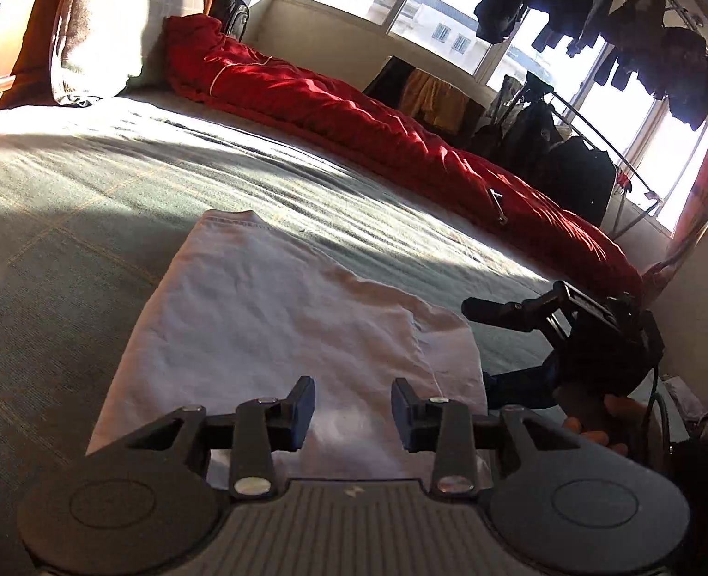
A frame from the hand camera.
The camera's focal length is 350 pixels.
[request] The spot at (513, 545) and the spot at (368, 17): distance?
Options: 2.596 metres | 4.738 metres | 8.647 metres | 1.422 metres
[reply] 2.596 metres
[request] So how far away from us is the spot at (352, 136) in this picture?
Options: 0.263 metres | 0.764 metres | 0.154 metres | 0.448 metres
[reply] 0.764 metres
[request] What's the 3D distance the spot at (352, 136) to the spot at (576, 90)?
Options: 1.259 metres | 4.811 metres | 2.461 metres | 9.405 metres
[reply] 2.461 metres
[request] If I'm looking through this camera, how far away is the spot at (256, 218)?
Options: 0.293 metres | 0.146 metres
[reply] 0.293 metres
